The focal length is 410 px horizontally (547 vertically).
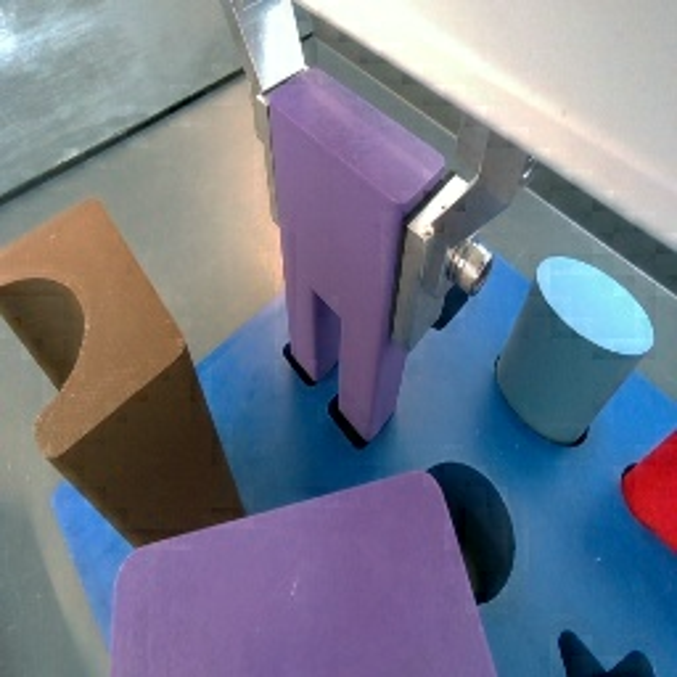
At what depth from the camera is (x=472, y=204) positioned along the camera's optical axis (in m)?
0.10

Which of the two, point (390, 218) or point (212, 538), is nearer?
point (212, 538)

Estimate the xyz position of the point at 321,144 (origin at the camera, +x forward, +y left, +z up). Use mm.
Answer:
(113, 3, 40)

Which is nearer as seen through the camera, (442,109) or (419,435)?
(419,435)

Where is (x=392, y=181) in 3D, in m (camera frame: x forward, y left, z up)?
(0.106, -0.016, 0.030)

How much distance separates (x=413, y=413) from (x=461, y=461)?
2.5 cm

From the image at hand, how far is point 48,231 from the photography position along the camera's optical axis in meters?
0.10

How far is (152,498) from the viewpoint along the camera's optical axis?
0.10 metres

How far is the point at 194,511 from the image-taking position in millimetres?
112

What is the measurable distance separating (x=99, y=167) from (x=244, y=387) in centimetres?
25.1

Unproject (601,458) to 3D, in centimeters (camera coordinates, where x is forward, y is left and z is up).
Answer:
(17.7, -11.7, -3.9)

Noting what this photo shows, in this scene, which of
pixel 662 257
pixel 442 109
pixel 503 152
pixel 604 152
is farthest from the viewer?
pixel 442 109

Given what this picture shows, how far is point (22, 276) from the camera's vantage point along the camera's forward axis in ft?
0.29

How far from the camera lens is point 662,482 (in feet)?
0.50

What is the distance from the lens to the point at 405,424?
0.18 meters

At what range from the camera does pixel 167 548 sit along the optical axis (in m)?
0.06

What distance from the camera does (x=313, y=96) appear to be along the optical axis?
0.405ft

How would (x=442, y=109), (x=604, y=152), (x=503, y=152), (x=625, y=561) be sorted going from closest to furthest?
(x=604, y=152) → (x=503, y=152) → (x=625, y=561) → (x=442, y=109)

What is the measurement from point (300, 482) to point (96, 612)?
8.2 cm

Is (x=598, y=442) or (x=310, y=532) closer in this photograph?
(x=310, y=532)

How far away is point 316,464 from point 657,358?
23.4 cm

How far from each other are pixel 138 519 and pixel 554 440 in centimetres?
16.5

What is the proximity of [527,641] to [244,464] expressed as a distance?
118 mm
